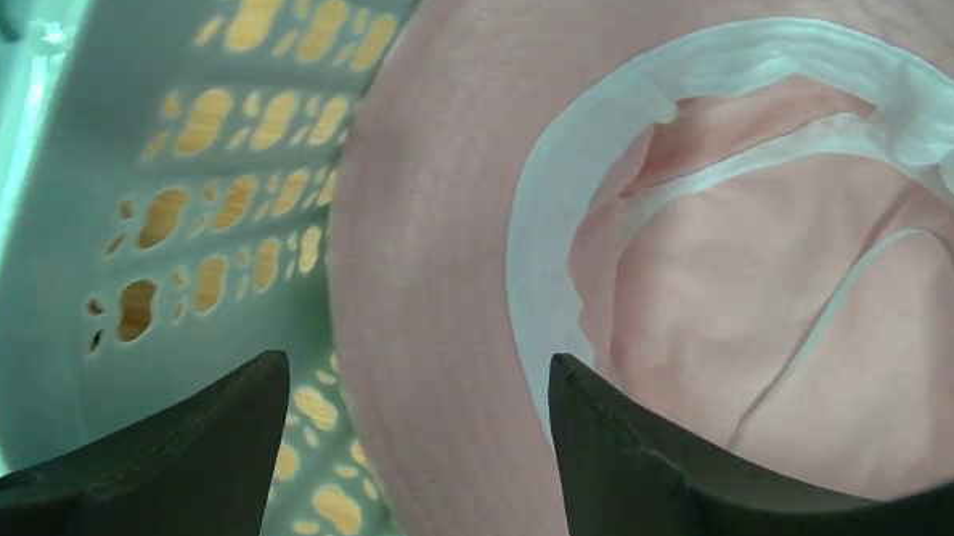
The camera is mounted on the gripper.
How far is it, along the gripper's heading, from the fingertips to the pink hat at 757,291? 6.3 cm.
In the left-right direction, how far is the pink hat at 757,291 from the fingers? Right: 12.0 cm.
